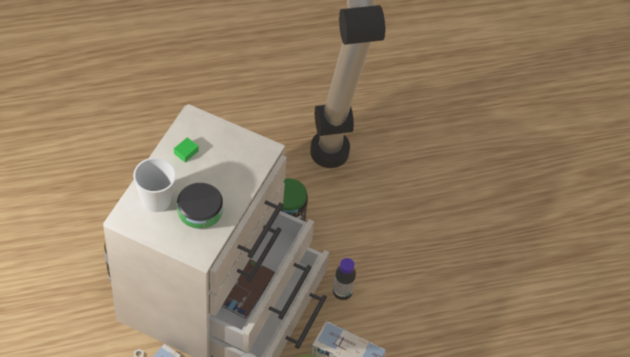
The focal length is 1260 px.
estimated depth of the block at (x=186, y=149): 2.41 metres
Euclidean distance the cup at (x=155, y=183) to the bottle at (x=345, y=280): 0.49 metres
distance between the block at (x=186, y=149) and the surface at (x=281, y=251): 0.35 metres
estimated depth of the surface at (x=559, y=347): 2.66 metres
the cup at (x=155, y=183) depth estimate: 2.36 metres
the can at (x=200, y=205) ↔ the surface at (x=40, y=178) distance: 0.64 metres
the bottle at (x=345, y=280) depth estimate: 2.62 metres
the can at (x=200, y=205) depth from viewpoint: 2.32 metres
